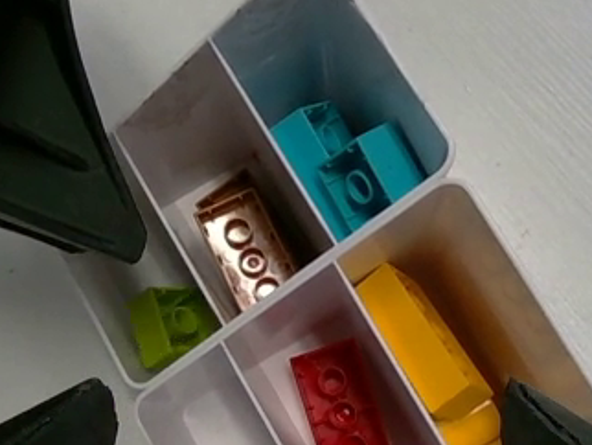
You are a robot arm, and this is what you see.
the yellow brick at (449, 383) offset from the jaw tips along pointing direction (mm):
72
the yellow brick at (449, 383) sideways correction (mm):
right 48
